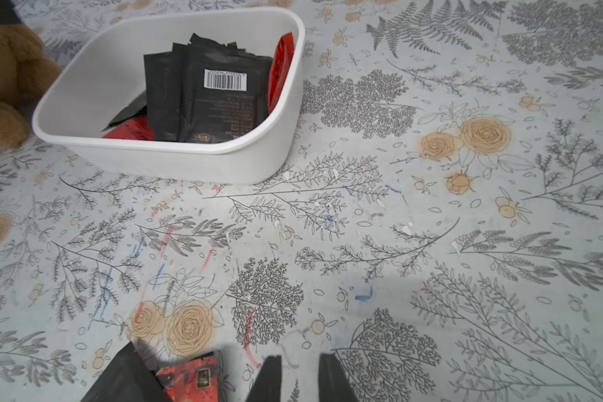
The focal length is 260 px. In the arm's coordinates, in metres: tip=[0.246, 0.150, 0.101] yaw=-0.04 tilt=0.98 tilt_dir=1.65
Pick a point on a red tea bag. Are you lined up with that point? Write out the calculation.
Red tea bag: pixel (286, 46)
Going straight down, the gripper lands at: (324, 371)
Gap right in the picture ~ -0.018 m
Gap up in the picture ~ 0.237 m
Picture right, in the arm's axes = (cos(yaw), sin(yaw)) = (cos(-0.04), sin(-0.04)) = (0.999, -0.040)
Picture up, in the arm's axes = (-sin(yaw), cos(yaw)) = (0.040, 0.999)
Move = gap right * picture right + gap up * picture up = -0.018 * (0.999, -0.040) + 0.237 * (0.040, 0.999) = (-0.009, 0.237) m
New position = tip + move = (0.246, 0.150) + (-0.009, 0.237) = (0.237, 0.387) m
Length of the move = sqrt((-0.009)**2 + 0.237**2) = 0.237 m
Lined up (within 0.02 m)? 0.237 >= 0.02, so no
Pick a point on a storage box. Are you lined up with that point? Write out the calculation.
Storage box: pixel (99, 81)
Going straight down, the gripper lands at: (324, 371)
Gap right in the picture ~ -0.235 m
Gap up in the picture ~ 0.264 m
Picture right, in the arm's axes = (cos(yaw), sin(yaw)) = (cos(-0.04), sin(-0.04)) = (0.999, -0.040)
Picture up, in the arm's axes = (-sin(yaw), cos(yaw)) = (0.040, 0.999)
Move = gap right * picture right + gap up * picture up = -0.235 * (0.999, -0.040) + 0.264 * (0.040, 0.999) = (-0.224, 0.273) m
New position = tip + move = (0.246, 0.150) + (-0.224, 0.273) = (0.022, 0.423) m
Length of the move = sqrt((-0.224)**2 + 0.273**2) = 0.353 m
Lined up (within 0.02 m)? 0.353 >= 0.02, so no
